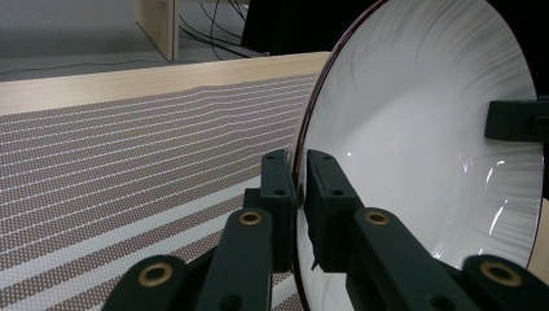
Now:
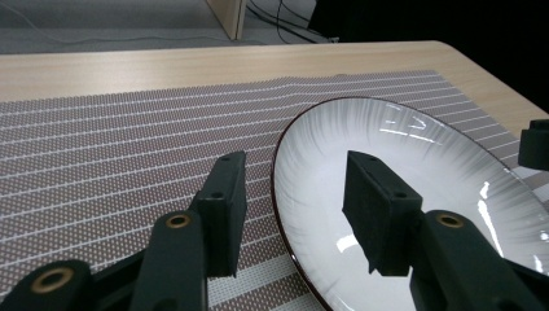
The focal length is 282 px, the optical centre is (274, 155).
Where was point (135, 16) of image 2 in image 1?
[63, 43]
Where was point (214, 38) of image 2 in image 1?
[150, 60]
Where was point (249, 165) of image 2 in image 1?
[170, 148]
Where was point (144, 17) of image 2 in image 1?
[74, 44]
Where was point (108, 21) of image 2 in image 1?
[33, 50]
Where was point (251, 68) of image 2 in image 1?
[171, 81]
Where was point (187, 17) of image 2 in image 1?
[120, 41]
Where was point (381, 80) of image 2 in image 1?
[277, 83]
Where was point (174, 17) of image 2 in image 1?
[106, 42]
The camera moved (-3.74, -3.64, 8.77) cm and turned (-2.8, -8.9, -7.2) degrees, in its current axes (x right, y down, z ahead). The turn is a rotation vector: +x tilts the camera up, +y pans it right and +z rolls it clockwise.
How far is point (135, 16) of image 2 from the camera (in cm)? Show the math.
In image 1: (63, 43)
Lens distortion: small
Corrected for the turn = (63, 43) rotated by (2.8, 8.9, 7.2) degrees = (136, 17)
Shift in x = 136 - 135 = 1 px, too small to triangulate
Estimated depth: about 151.0 cm
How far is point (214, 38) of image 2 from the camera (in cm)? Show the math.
In image 1: (150, 60)
Lens distortion: small
Corrected for the turn = (150, 60) rotated by (2.8, 8.9, 7.2) degrees = (210, 38)
Shift in x = 210 - 214 = -4 px, too small to triangulate
Estimated depth: about 155.1 cm
